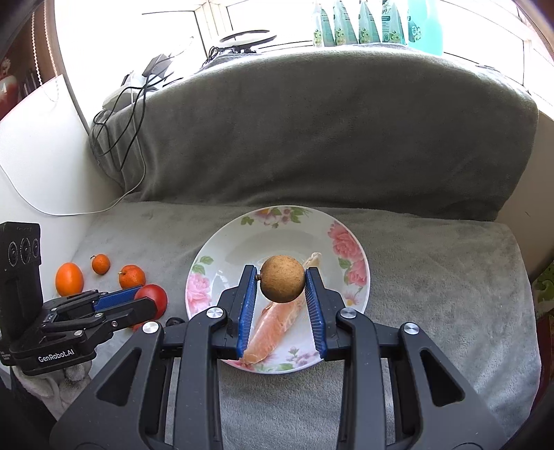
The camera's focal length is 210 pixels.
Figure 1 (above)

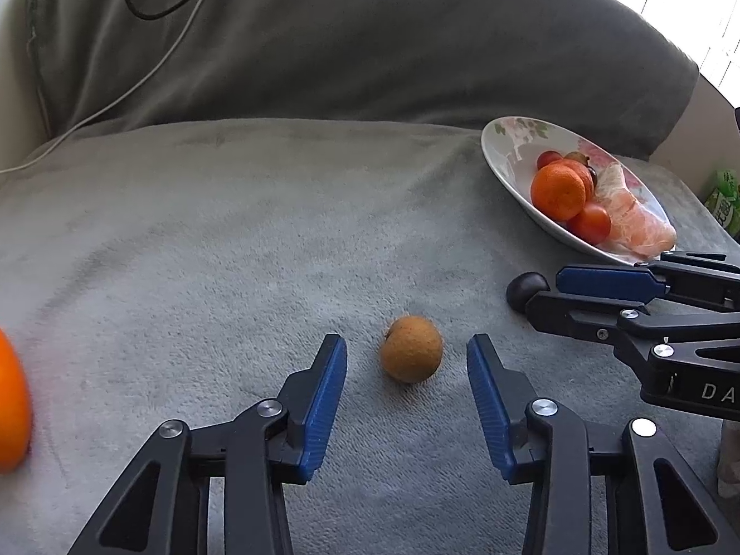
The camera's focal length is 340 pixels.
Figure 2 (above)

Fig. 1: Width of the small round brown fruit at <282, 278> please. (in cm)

2.5

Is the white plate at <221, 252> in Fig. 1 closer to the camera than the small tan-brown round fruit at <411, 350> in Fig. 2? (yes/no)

No.

